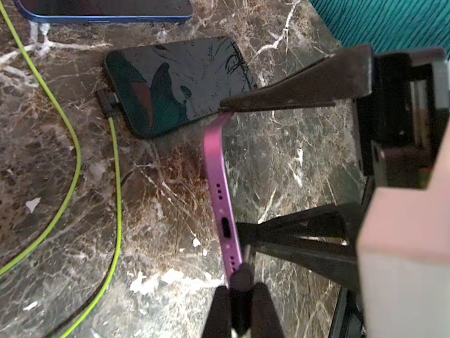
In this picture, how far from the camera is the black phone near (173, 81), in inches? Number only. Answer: 10.4
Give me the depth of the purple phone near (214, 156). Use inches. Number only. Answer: 4.4
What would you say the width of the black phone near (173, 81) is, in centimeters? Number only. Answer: 7.1
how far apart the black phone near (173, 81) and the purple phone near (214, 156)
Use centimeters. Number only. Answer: 16.7
